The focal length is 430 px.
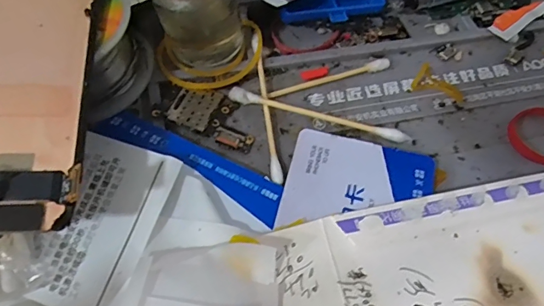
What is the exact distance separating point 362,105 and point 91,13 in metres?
0.114

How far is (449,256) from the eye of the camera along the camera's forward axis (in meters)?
0.150

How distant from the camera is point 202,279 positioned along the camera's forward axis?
13.4 centimetres

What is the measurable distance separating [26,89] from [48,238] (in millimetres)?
51

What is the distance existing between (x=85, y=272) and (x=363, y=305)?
0.302 ft

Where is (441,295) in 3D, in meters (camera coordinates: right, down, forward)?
(0.056, 0.047, 0.142)

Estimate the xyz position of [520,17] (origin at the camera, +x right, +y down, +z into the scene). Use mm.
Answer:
(125, -68, 217)

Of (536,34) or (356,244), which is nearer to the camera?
(356,244)

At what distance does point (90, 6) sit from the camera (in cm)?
15.6

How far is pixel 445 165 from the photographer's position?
0.177 m

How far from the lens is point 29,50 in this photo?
0.476 feet

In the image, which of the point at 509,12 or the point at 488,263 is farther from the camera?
the point at 509,12

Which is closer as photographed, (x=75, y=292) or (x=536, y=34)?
(x=75, y=292)

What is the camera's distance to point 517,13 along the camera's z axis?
0.219m

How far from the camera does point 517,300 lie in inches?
5.67

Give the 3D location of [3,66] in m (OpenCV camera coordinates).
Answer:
(-0.088, -0.029, 0.141)

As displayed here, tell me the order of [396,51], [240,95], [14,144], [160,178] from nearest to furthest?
[14,144] → [160,178] → [240,95] → [396,51]

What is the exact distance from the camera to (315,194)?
0.523ft

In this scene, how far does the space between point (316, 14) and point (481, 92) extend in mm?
84

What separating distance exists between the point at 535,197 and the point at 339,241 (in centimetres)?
7.7

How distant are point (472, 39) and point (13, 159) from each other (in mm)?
203

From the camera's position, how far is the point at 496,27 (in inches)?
8.34

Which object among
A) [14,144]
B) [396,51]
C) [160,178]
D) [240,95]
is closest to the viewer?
[14,144]
